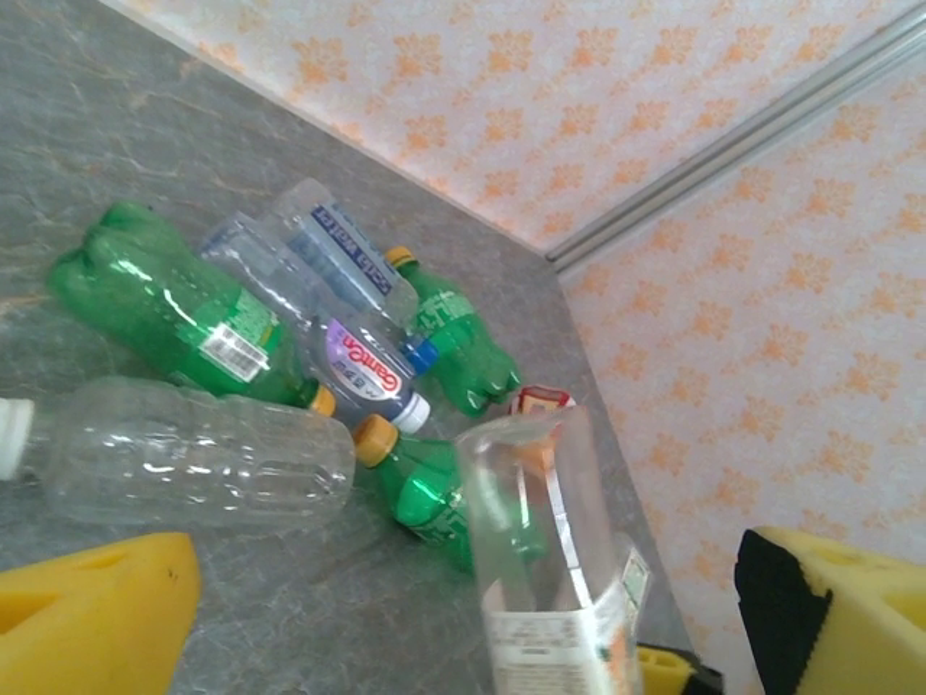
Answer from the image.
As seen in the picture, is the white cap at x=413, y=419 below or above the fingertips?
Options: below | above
above
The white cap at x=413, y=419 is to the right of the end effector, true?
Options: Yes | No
No
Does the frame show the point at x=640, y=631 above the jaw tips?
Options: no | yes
no
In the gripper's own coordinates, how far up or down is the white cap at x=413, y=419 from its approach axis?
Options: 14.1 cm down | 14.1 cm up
14.1 cm down
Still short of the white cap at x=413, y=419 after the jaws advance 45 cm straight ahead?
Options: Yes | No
No
